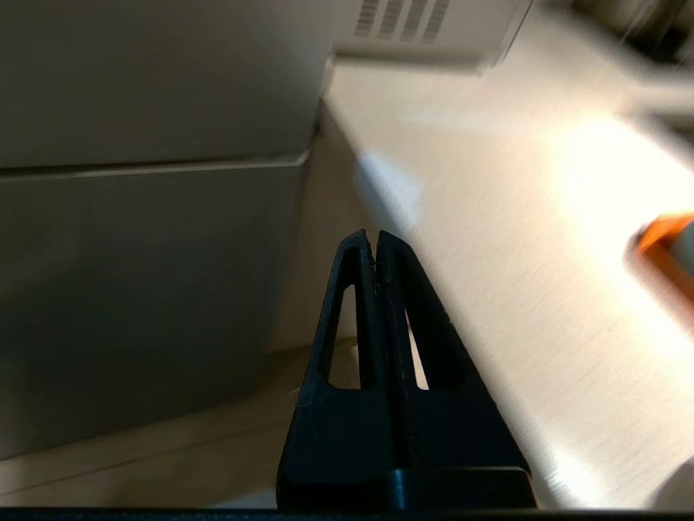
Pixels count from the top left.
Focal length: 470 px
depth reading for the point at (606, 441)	39.9 centimeters
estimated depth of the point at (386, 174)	56.9 centimeters
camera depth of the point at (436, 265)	48.9 centimeters
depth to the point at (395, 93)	70.1 centimeters
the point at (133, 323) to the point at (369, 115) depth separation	13.0 centimeters
